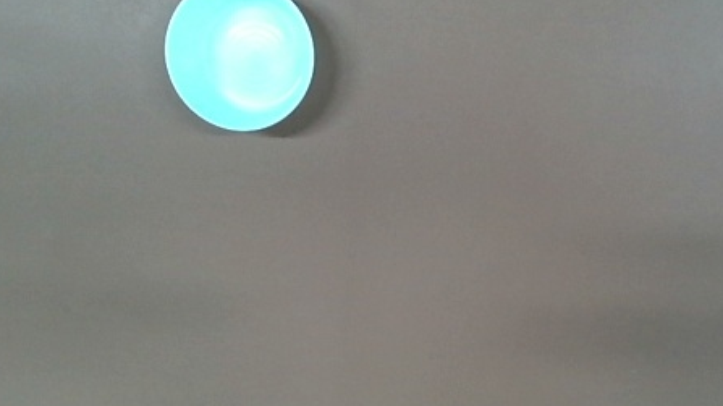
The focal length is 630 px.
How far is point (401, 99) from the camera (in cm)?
53.5
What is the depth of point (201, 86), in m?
0.514
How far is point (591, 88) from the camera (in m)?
0.527
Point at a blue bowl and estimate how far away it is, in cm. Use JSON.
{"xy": [236, 44], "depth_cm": 52.4}
